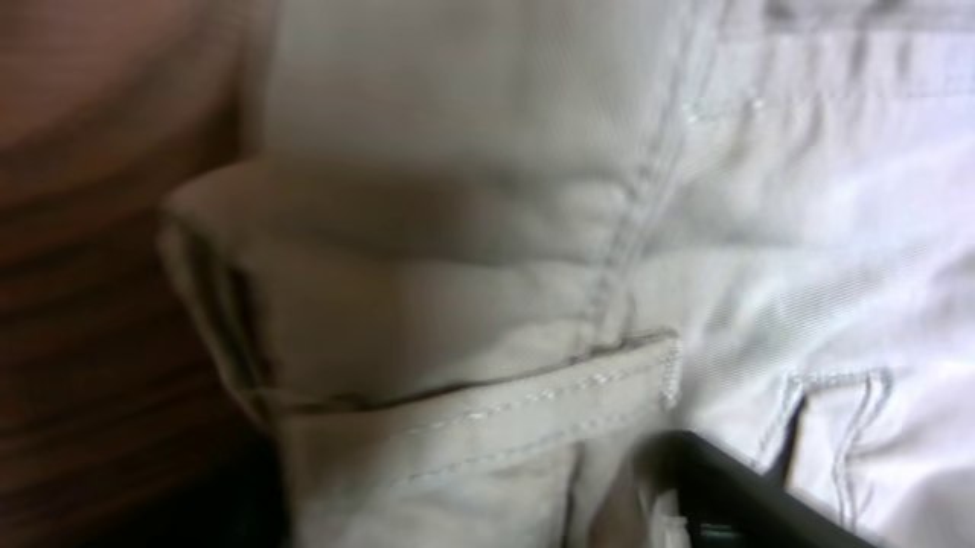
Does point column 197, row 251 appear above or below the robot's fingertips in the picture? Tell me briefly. In the picture, point column 197, row 251 is above the robot's fingertips.
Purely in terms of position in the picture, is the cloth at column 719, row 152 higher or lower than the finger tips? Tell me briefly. In the picture, the cloth at column 719, row 152 appears higher than the finger tips.
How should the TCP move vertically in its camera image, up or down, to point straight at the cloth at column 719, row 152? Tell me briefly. The answer is up.
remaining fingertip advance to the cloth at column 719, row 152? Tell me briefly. Estimated 47 mm.
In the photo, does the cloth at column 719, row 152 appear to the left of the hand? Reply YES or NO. NO
